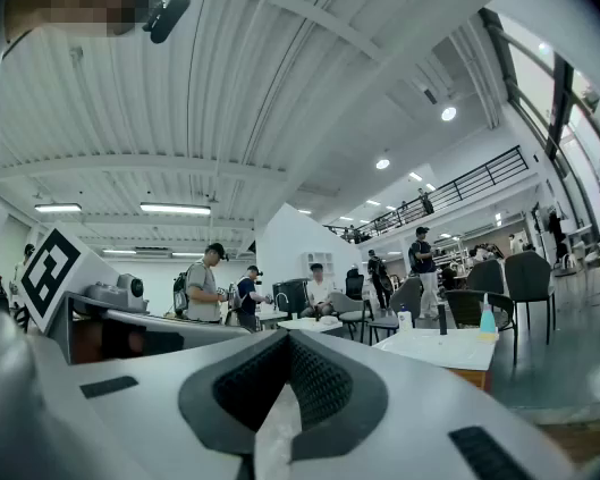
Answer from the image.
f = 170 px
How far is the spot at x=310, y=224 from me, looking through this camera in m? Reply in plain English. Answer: Somewhere near 5.20 m.
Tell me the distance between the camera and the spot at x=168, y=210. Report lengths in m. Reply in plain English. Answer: It's 2.35 m away.
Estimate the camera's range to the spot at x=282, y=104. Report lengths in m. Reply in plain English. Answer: About 1.50 m.
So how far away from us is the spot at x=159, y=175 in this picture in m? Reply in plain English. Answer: It's about 2.04 m away.
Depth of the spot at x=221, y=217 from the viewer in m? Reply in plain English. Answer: Roughly 3.77 m.
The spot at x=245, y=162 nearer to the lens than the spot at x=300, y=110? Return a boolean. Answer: false
